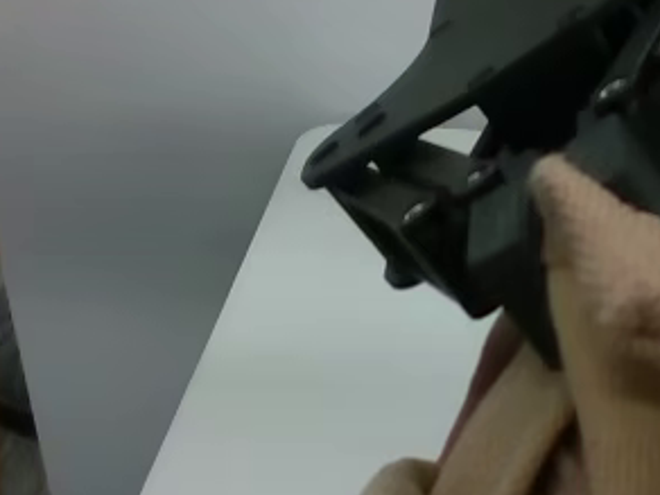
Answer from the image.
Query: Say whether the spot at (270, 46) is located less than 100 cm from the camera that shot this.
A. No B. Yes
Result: B
